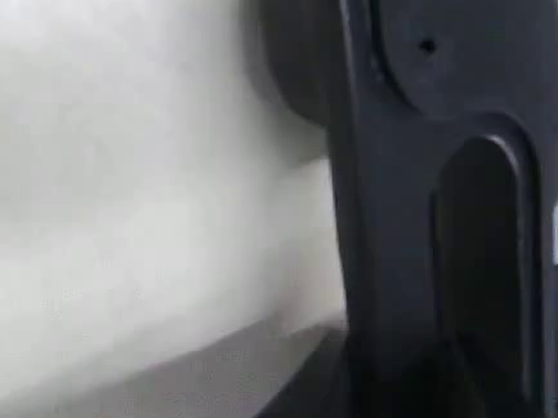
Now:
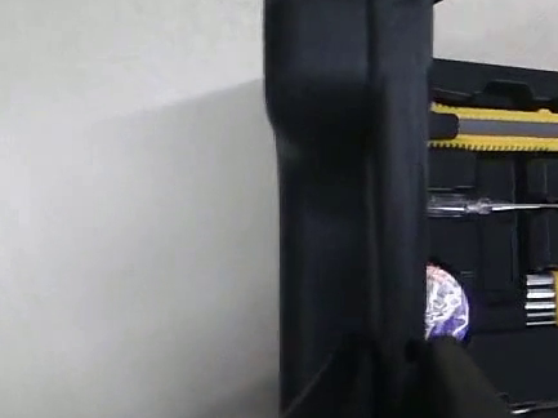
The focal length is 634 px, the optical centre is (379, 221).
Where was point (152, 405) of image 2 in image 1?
out of view
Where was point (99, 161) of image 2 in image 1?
[13, 309]
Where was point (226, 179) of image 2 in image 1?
[332, 298]
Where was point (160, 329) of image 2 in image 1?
out of view
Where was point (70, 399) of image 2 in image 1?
out of view
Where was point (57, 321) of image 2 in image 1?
out of view
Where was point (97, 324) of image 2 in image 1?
out of view
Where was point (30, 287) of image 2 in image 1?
out of view
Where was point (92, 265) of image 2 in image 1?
out of view
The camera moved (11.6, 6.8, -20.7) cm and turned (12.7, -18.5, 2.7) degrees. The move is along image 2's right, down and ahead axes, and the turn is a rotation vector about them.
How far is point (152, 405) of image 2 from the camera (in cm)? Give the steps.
Match in image 1: out of view, so can't triangulate
Depth by eye ≈ 31.8 cm
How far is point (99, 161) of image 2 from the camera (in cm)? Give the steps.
Match in image 1: (13, 309)
Lens distortion: small
Corrected for the turn = (13, 309) rotated by (-12.7, 18.5, -2.7) degrees = (245, 452)
Parallax in y = 452 - 161 = 291 px
Pixels from centre = 452 - 221 = 231 px
Depth = (focal length * move down - pixels from centre * move ahead) / parallax = (634 * 6.8 - 231 * (-20.7)) / 291 = (4311.2 - (-4781.7)) / 291 = 9092.9 / 291 = 31.2 cm
